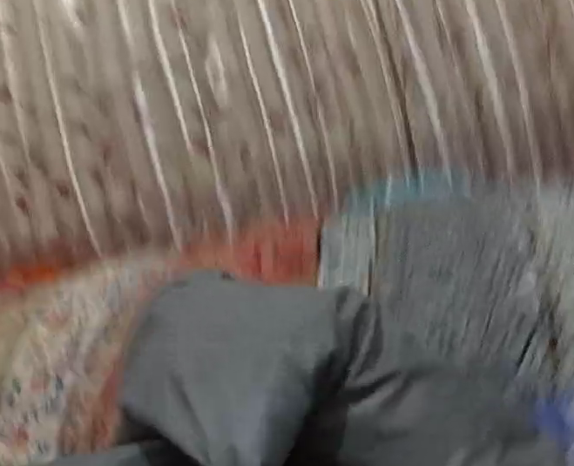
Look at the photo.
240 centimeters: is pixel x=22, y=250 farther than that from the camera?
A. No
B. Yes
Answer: A
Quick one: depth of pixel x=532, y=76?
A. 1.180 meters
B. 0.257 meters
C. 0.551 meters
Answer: A
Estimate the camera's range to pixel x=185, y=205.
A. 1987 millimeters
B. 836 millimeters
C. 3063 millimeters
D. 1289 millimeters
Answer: D
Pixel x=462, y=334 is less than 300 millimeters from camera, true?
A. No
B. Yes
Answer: A
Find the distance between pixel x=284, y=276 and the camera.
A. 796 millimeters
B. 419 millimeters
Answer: A
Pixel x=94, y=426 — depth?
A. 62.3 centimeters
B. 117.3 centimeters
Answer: A
